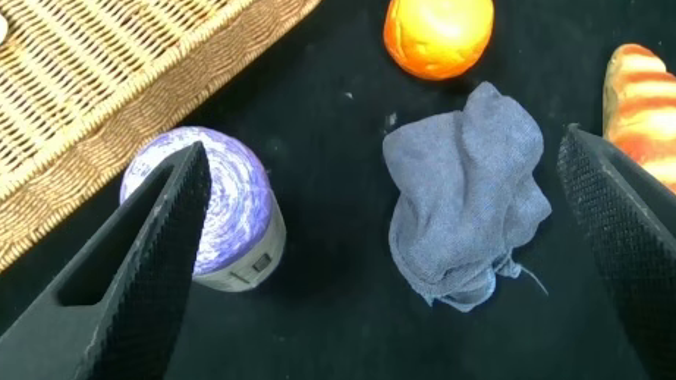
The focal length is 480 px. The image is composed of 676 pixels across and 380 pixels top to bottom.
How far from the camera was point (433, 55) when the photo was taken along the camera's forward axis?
0.291 m

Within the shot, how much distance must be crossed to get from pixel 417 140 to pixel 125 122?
17.0cm

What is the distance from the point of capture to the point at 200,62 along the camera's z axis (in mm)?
285

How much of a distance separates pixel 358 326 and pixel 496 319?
0.087 m

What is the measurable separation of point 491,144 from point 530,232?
63 millimetres

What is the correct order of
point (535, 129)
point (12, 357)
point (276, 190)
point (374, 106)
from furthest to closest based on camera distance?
point (374, 106), point (276, 190), point (535, 129), point (12, 357)

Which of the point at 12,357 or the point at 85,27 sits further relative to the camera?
the point at 85,27

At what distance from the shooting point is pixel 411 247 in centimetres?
26.3

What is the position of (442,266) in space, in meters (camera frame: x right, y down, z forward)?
(0.057, 0.041, 0.259)

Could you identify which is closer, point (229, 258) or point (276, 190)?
point (229, 258)

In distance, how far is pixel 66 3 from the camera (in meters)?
0.330

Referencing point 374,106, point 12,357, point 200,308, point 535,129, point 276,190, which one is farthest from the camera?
point 374,106

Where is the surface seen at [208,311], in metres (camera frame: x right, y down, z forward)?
(-0.077, 0.073, 0.288)

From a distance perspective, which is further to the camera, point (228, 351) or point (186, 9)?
point (186, 9)

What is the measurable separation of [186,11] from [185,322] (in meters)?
0.212

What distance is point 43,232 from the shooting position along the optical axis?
11.48 inches

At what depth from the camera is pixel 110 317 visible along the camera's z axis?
71mm

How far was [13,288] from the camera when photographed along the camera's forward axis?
0.941 ft

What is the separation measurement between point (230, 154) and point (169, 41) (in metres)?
0.175

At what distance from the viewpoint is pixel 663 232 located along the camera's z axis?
8.2cm

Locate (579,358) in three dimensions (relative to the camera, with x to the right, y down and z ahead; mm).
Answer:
(150, 104, 294)

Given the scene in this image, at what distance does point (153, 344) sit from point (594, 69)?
1.222 ft

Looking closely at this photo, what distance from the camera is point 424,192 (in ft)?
0.878
